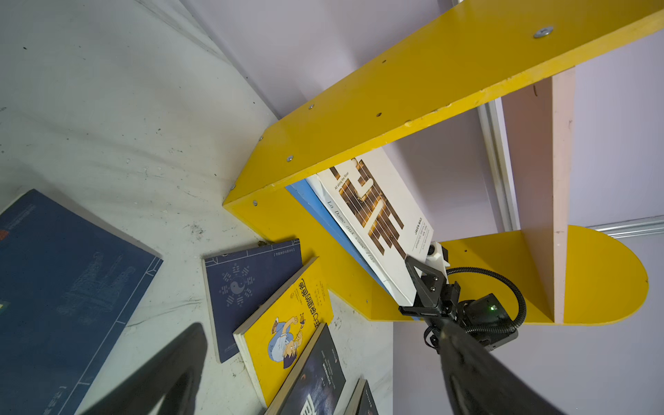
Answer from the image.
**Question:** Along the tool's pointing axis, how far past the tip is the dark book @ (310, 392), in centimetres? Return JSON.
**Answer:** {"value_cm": 16.4}

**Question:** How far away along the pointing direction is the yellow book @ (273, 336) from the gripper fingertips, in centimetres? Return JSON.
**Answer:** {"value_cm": 18.1}

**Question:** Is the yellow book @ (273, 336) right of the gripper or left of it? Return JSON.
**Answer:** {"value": "left"}

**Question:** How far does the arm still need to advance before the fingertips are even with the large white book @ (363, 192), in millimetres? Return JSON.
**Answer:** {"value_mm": 279}

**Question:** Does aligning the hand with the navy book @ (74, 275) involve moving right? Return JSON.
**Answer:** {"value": false}

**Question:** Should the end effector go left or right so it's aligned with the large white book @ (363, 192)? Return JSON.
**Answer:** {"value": "right"}

